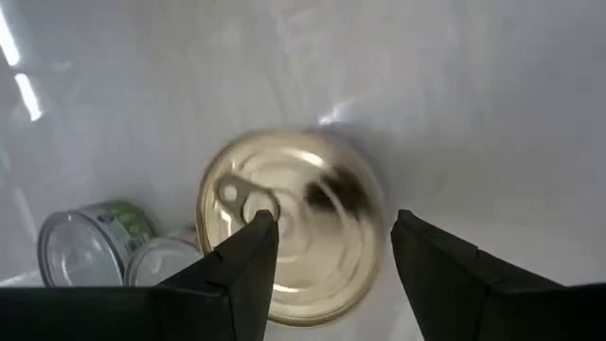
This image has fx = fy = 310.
Question: how far left or right do the fingers have to go to be in line with the tin can at (91,237)
Answer: Just about 0.152 metres to the left.

Question: Question for the scene: gripper goes 0.1 metres ahead in its facing direction — is the tin can at (91,237) still beyond it?
Answer: Nope

